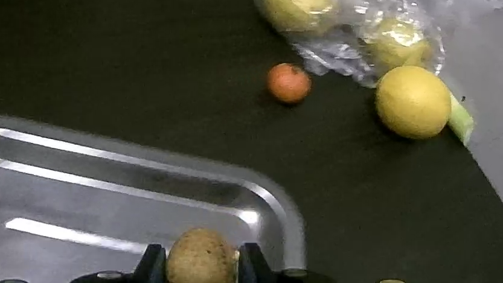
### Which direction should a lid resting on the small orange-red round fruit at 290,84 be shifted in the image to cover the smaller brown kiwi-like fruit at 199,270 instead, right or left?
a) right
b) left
b) left

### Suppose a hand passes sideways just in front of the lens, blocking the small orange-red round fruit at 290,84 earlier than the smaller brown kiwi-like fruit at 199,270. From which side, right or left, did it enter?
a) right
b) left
a) right

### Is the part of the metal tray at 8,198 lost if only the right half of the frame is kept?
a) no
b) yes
b) yes

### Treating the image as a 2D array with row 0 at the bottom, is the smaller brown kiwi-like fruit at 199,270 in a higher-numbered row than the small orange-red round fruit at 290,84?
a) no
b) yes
a) no

